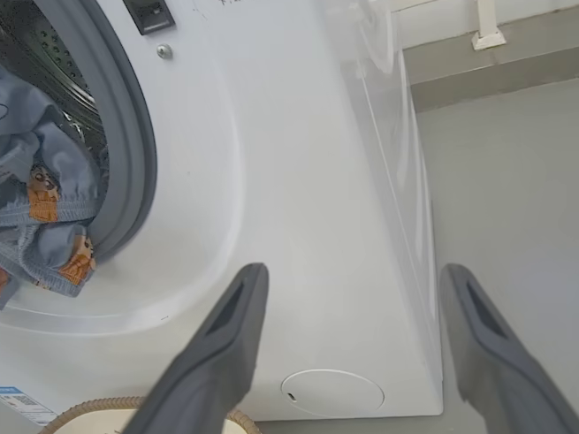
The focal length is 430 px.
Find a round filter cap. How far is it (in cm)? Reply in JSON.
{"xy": [331, 392], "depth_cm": 42.8}
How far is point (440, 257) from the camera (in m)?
0.634
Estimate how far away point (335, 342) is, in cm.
37.0
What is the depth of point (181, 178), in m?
0.302
